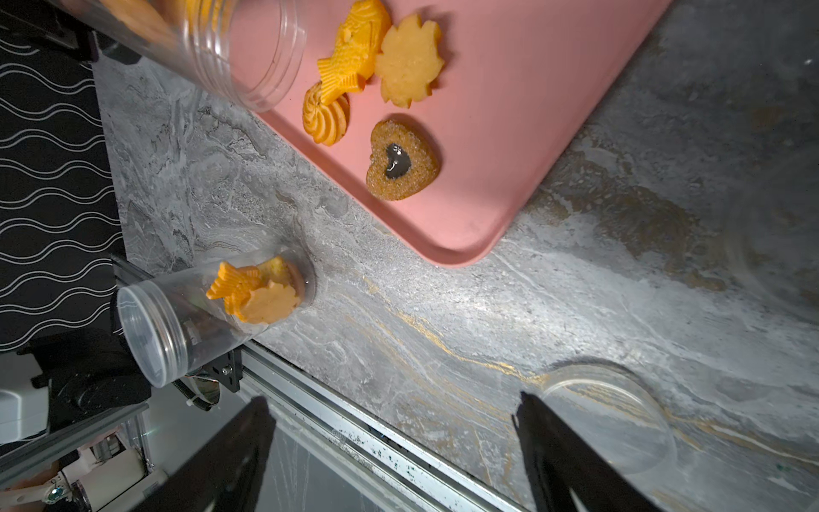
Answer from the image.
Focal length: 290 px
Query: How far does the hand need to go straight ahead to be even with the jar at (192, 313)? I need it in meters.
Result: 0.09 m
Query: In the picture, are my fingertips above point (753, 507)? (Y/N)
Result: Y
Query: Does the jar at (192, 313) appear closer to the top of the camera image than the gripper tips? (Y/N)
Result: Y
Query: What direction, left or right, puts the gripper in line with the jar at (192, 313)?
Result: left
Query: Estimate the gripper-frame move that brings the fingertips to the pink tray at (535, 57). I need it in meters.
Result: 0.07 m right, 0.10 m up and 0.11 m forward
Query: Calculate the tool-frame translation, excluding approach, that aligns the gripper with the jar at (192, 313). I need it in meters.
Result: 0.14 m left and 0.03 m down
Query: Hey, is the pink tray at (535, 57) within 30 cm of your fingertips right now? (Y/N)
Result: Y
